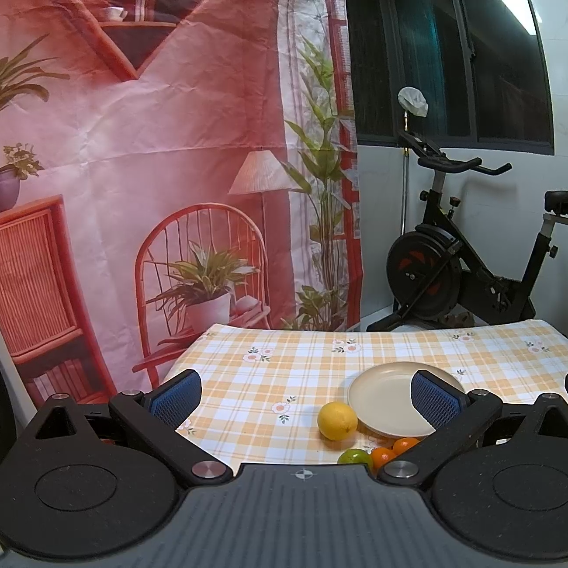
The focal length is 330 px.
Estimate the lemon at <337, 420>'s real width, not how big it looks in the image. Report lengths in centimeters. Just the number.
5.5
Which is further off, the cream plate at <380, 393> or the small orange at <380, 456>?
cream plate
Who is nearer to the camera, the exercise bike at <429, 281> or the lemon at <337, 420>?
lemon
